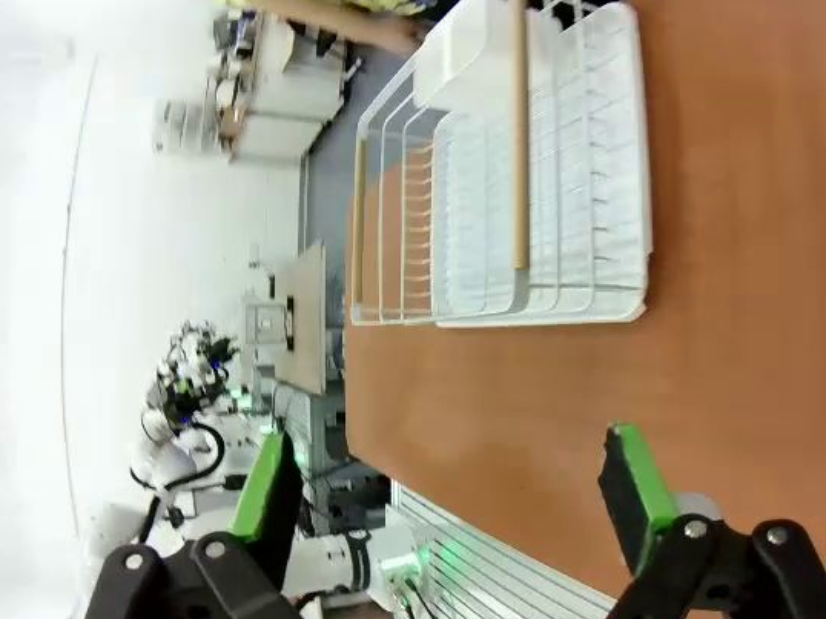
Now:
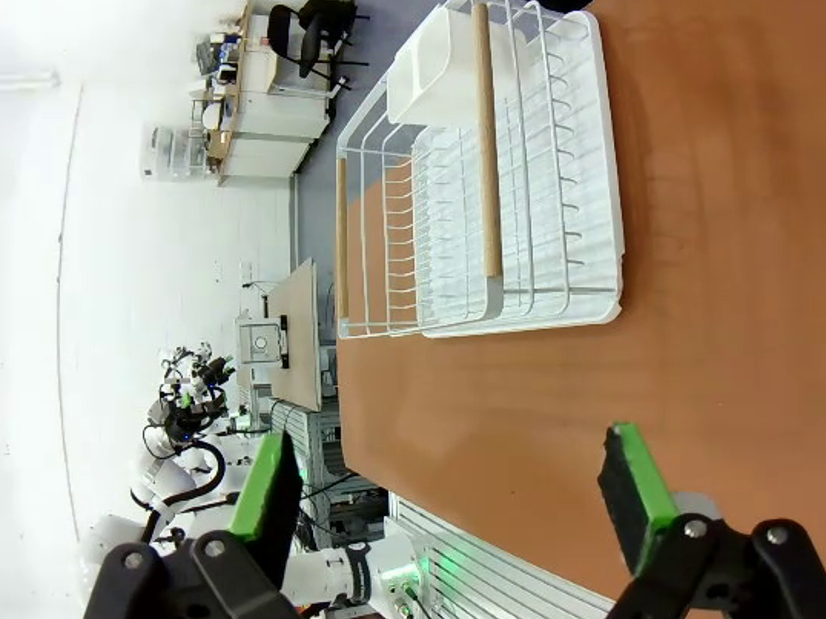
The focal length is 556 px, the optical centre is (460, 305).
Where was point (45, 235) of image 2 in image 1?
[53, 207]
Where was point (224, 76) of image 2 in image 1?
[240, 52]
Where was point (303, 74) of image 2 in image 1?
[319, 54]
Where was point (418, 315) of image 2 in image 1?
[432, 304]
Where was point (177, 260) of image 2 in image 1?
[185, 236]
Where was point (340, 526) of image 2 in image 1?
[337, 510]
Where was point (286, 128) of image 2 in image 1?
[300, 107]
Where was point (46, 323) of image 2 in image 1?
[51, 294]
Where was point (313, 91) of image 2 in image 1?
[329, 71]
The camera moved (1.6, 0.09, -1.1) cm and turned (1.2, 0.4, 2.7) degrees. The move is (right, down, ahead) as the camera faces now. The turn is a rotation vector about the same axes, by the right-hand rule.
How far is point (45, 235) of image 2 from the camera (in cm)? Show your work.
In image 1: (53, 207)
Lens distortion: too large to triangulate
Depth: about 308.2 cm
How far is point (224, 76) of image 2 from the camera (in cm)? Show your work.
In image 1: (240, 52)
Lens distortion: too large to triangulate
Depth: about 339.0 cm
